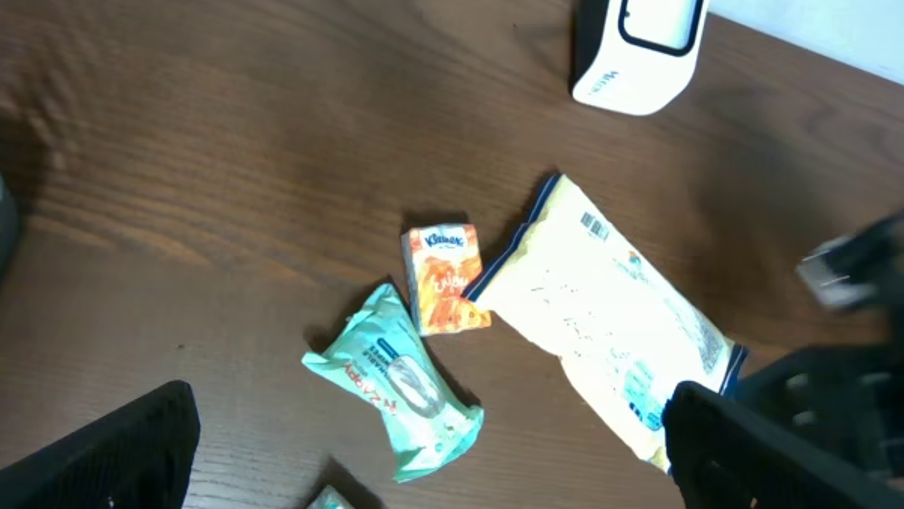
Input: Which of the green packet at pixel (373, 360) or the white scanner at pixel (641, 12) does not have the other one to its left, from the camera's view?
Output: the green packet
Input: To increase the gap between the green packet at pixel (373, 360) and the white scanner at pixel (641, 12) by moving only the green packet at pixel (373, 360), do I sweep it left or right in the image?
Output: left
